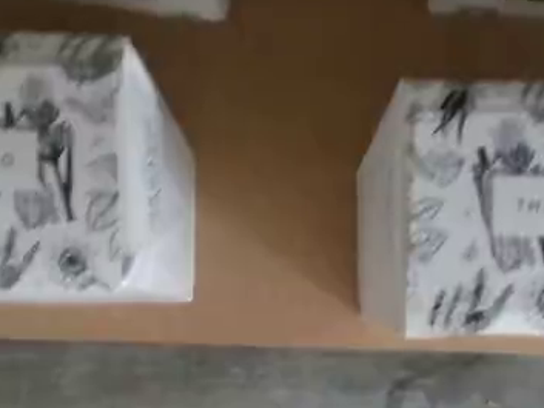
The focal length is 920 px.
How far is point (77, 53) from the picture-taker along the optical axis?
0.24 m

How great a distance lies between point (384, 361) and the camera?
0.47 meters

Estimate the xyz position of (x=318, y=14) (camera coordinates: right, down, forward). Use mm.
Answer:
(21, -85, 422)

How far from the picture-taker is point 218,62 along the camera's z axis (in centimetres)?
41.9

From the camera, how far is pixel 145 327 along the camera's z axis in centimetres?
41.0

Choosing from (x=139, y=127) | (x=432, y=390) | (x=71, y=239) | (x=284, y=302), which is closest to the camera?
(x=71, y=239)

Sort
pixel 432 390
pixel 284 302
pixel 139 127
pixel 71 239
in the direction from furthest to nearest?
1. pixel 432 390
2. pixel 284 302
3. pixel 139 127
4. pixel 71 239

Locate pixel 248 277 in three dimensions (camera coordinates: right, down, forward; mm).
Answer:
(-10, 33, 409)

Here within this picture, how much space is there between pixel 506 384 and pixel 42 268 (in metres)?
0.31

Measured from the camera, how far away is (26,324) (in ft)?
1.35

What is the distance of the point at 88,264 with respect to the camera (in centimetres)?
22.6

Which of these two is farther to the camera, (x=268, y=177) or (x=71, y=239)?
(x=268, y=177)

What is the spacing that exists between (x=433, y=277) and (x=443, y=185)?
2.2 centimetres

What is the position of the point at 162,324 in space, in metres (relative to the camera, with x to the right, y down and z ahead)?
(-0.048, 0.053, 0.409)

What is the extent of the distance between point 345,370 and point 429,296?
10.16 inches

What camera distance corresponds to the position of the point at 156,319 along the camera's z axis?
40.9cm

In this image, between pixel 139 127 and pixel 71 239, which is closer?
pixel 71 239

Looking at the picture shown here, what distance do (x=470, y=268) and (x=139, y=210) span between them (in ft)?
0.28

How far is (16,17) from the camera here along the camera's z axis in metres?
0.43

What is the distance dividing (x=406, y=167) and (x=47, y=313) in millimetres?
233

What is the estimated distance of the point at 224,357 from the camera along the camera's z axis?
18.69 inches

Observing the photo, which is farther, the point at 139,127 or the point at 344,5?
the point at 344,5

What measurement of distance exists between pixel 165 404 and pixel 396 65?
8.05 inches
